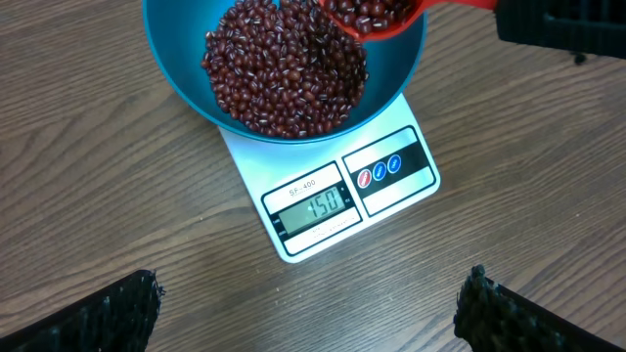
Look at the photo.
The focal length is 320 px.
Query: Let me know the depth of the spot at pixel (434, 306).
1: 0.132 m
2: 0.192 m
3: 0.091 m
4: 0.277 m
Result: 4
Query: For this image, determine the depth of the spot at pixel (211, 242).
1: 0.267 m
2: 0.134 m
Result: 1
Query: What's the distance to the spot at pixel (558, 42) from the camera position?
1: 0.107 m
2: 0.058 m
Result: 1
